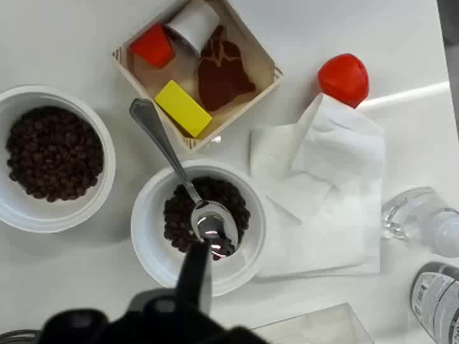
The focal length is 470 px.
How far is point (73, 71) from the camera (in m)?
0.531
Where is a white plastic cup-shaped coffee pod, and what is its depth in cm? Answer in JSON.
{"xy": [195, 23], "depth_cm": 48.3}
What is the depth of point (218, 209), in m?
0.542
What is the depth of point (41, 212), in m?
0.536
